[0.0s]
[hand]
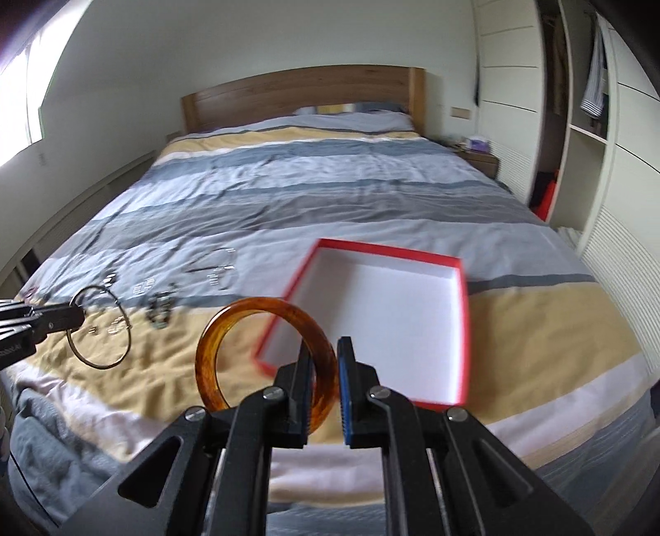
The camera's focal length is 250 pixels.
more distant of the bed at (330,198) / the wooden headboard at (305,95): The wooden headboard.
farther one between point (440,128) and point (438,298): Point (440,128).
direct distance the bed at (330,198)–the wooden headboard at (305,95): 142.2 cm.
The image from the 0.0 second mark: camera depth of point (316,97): 146.0 cm.
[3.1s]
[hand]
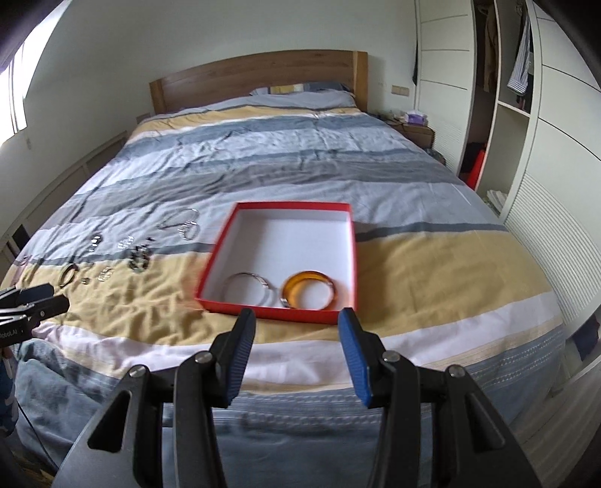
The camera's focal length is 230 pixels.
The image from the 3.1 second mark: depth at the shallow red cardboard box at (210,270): 32.0 cm.
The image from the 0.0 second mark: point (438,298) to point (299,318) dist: 25.7 cm.
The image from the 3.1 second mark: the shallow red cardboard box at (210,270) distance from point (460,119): 169.9 cm.
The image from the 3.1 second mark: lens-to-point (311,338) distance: 25.7 cm.
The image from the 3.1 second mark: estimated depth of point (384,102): 161.0 cm.
